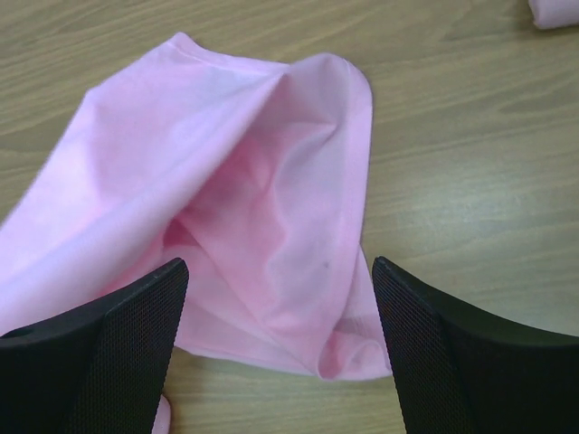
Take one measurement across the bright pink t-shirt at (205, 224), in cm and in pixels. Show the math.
Physical span ≈ 23.0 cm
Edge pixels: (188, 351), (229, 55)
Span in the image = √((229 − 188)² + (351 − 55)²) = 299 px
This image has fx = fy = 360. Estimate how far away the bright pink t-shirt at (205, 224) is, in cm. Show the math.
Distance from the camera = focal length × physical span / span in the image = 360 × 23.0 / 299 = 27.7 cm
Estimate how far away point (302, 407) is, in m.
0.25
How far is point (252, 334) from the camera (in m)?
0.26
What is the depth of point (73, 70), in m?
0.32
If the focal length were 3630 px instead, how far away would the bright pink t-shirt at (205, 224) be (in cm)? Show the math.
Distance from the camera = focal length × physical span / span in the image = 3630 × 23.0 / 299 = 279.2 cm
